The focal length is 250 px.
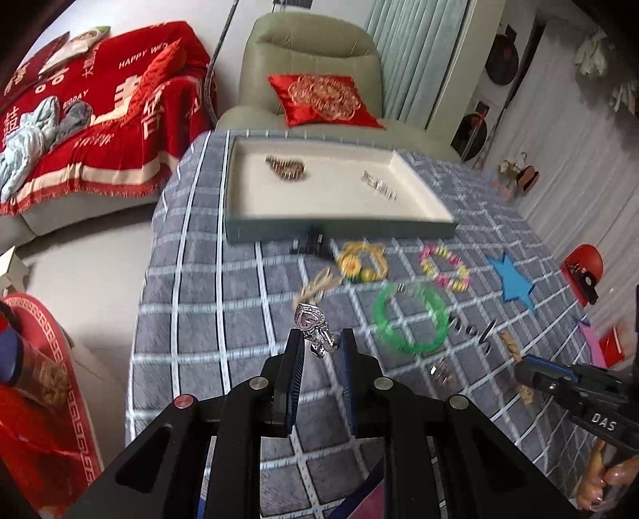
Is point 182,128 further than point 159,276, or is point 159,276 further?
point 182,128

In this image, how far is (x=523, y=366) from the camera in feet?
0.444

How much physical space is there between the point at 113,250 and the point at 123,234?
9.8 cm

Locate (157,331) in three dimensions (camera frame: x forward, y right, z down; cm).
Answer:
(16.0, -13.1, 4.7)

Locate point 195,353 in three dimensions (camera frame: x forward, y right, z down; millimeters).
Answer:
(163, -96, 61)

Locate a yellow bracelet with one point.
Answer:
(362, 262)

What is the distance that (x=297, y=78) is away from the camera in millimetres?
823

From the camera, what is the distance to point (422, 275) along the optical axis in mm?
261

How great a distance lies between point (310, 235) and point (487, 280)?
0.816 ft

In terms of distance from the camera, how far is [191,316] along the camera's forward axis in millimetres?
179

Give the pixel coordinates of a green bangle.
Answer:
[411, 319]

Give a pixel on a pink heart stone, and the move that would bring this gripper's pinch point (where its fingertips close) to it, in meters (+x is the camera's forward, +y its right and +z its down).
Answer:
(310, 319), offset (0.007, -0.007, -0.008)

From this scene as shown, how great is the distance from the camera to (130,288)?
740 mm

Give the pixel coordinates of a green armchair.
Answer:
(316, 52)

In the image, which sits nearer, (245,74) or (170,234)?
(170,234)

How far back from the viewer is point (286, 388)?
2.84 inches

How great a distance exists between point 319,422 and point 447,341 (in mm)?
143

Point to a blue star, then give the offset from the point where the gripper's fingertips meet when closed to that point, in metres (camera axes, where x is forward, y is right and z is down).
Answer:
(515, 280), offset (0.176, 0.310, -0.024)

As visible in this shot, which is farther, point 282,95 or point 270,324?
point 282,95

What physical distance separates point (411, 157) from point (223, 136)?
0.417 m

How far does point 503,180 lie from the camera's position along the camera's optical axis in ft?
5.952

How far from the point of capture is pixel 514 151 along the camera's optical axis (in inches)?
63.77
